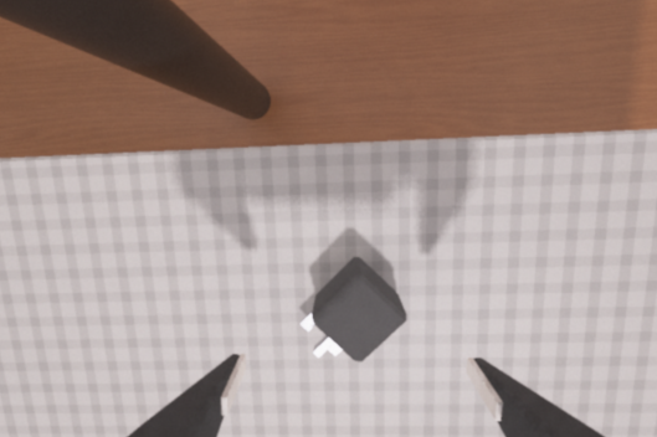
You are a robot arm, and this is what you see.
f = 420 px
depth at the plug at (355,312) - 8.3 inches
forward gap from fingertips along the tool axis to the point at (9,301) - 3.3 inches
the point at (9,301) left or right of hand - left
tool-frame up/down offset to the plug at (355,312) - 0.3 inches up
